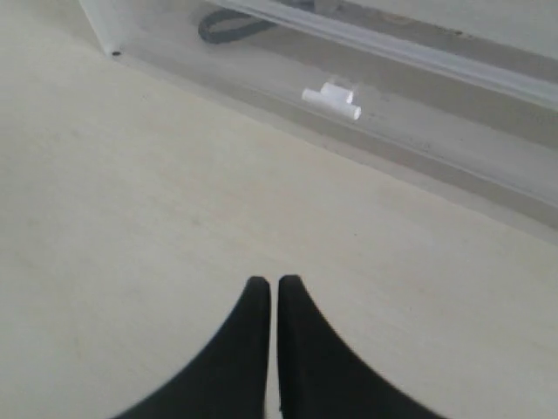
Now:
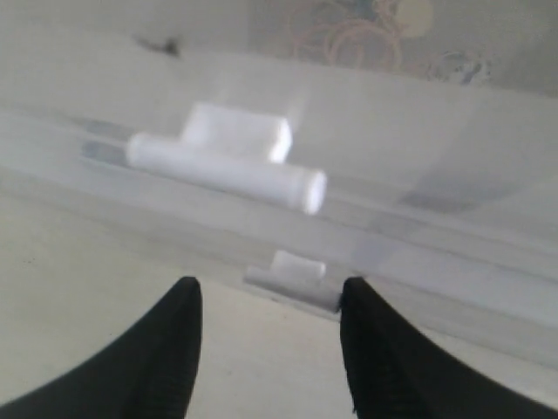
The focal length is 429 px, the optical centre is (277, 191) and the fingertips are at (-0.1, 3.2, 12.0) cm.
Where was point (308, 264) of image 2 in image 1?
[342, 91]
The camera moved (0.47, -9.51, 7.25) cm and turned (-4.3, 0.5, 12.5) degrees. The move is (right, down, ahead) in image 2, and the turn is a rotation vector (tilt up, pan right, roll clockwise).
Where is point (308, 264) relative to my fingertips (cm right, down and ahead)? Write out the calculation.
In image 1: (342, 91)
Lens distortion: small
Without the rotation = (342, 91) rotated by (4.3, -0.5, -12.5) degrees = (312, 45)
Parallax in y = 45 - 264 = -219 px
Pixels from centre = 45 - 191 = -146 px
Depth = (focal length * move down - pixels from centre * move ahead) / parallax = (429 * (-9.51) - (-146) * 7.25) / (-219) = (-4079.79 - (-1058.5)) / (-219) = -3021.29 / (-219) = 13.8 cm
Right of the camera = (x - centre x) * depth / focal length = (308 - 277) * 13.8 / 429 = 1.0 cm
Down from the camera = (y - centre y) * depth / focal length = (264 - 191) * 13.8 / 429 = 2.3 cm
Offset = (right, down, depth) - fingertips = (1.0, 2.3, 13.8) - (-0.1, 3.2, 12.0) = (1.1, -0.9, 1.8) cm
Between the fingers? no
